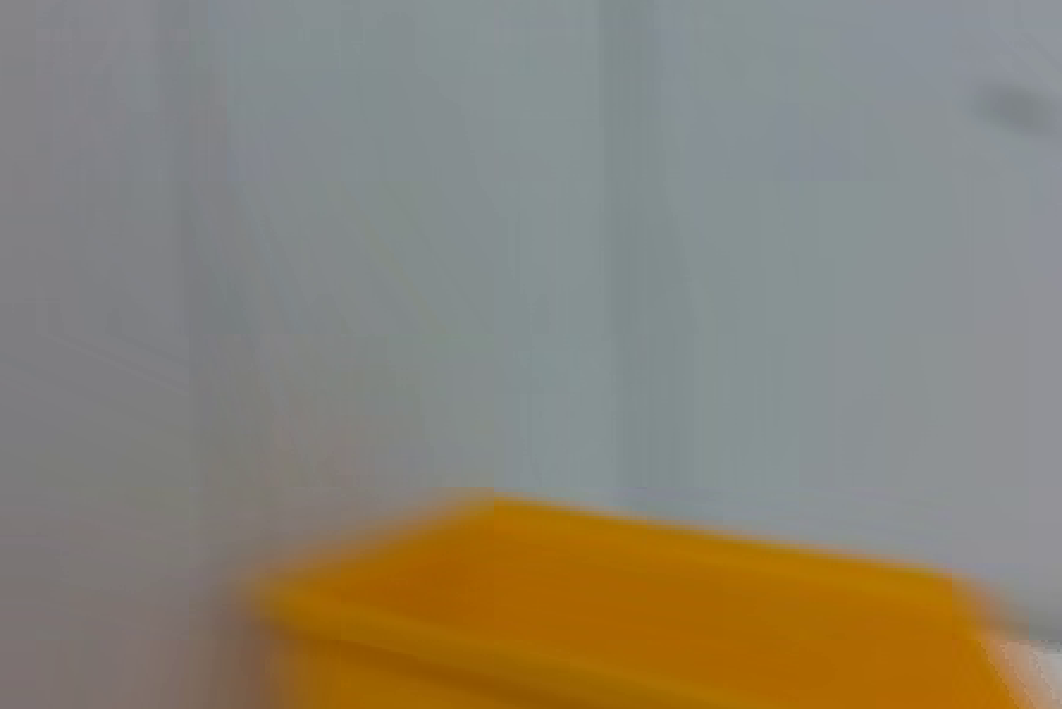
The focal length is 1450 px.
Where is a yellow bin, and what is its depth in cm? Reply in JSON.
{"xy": [514, 671], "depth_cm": 42.6}
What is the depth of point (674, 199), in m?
0.821
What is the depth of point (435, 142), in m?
0.609
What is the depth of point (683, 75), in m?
0.809
